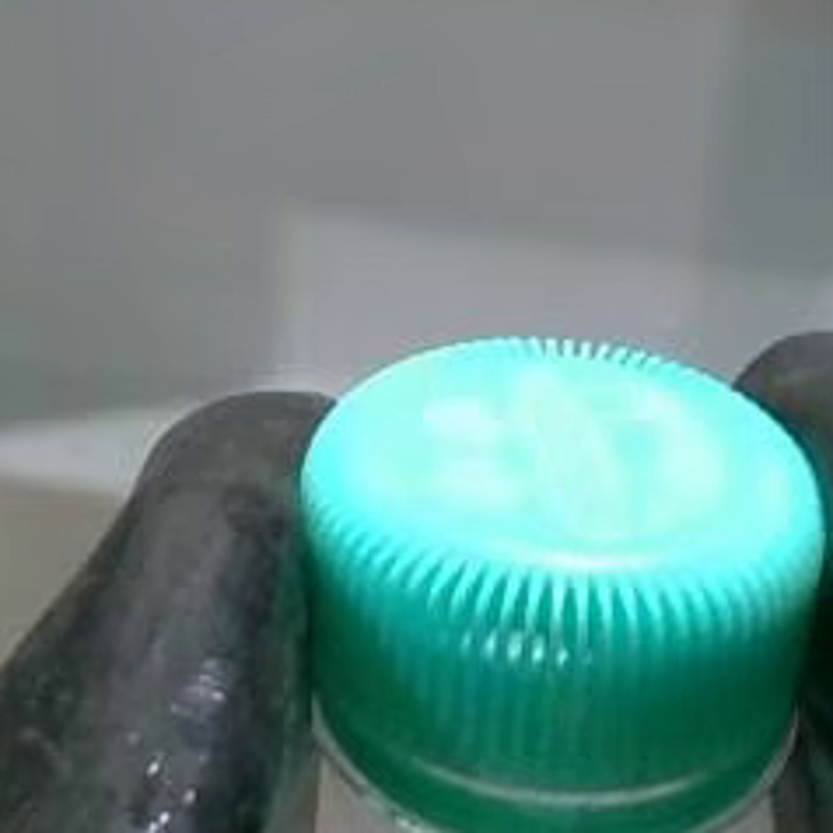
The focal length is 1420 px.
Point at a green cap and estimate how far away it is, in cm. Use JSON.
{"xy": [558, 530], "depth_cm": 7.4}
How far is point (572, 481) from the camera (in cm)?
7.8
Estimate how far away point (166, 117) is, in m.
0.478
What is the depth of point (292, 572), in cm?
7.6
